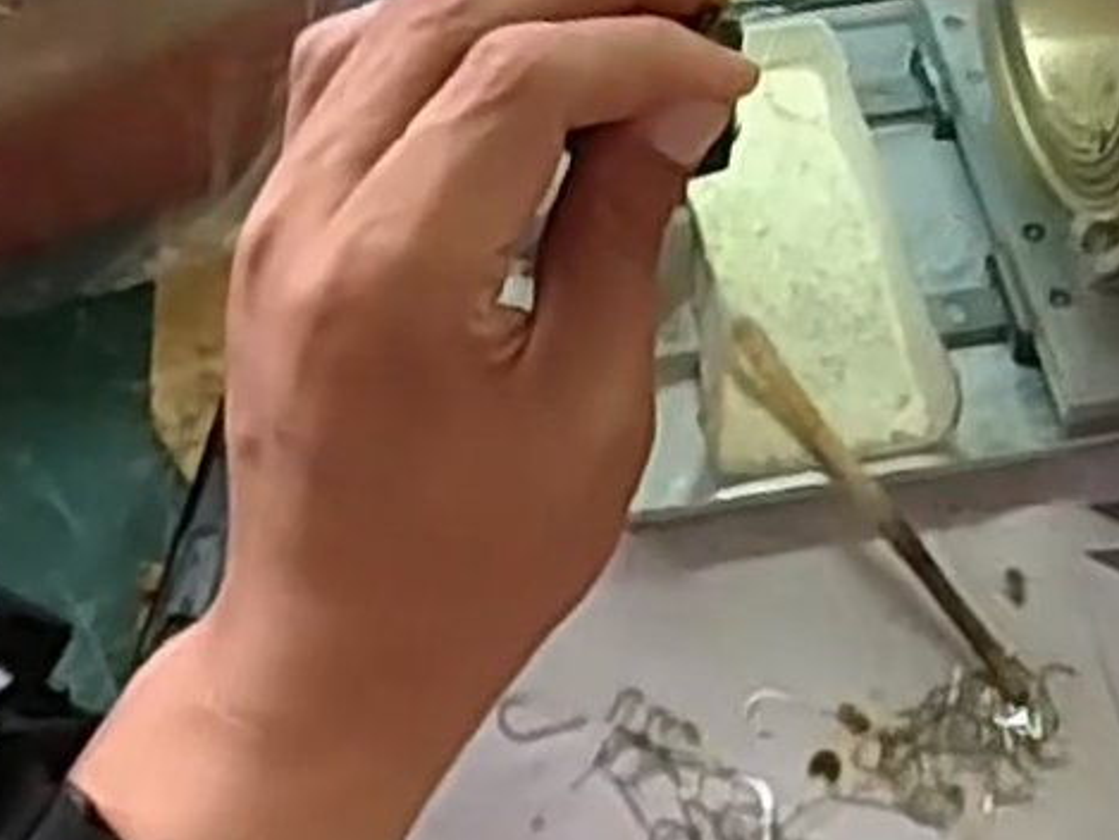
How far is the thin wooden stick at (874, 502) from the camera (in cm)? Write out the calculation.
Opposite edges: (726, 327), (1024, 710)
Actual size: about 11.5 cm
Size in the image = sqrt((1024 - 726)^2 + (710 - 327)^2) = 485 px
Focal length: about 1790 px
Depth = focal length * actual size / size in the image = 1790 * 11.5 / 485 = 42.4 cm
